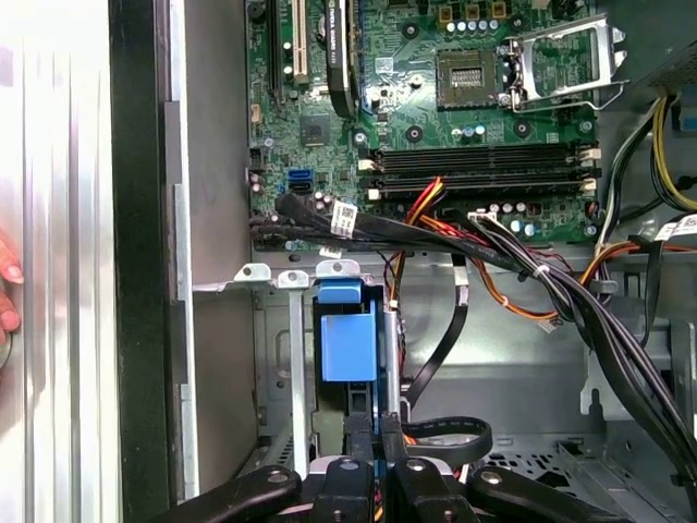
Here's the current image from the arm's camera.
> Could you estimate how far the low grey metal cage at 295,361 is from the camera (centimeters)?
17.3 cm.
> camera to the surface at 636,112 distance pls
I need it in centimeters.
30.1 cm.
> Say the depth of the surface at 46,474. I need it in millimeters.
346 mm.
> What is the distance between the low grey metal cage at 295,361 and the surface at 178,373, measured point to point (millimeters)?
45 mm.
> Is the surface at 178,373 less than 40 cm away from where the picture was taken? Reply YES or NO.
YES.
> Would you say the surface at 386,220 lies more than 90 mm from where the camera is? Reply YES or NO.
YES.
